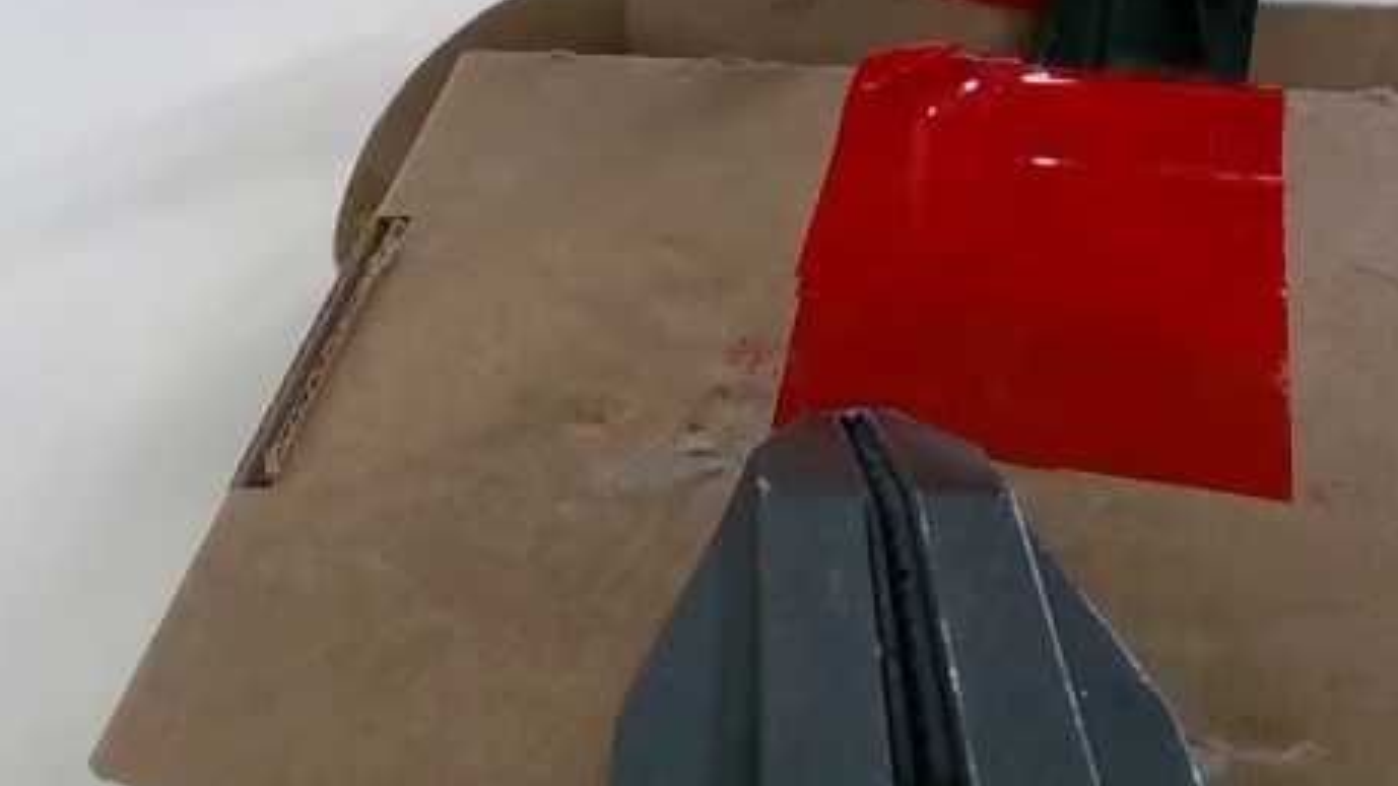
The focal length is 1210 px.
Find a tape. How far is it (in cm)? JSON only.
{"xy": [1052, 269], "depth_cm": 11.7}
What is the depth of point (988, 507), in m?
0.074
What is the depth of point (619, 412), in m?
0.115
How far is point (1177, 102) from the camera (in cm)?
12.7
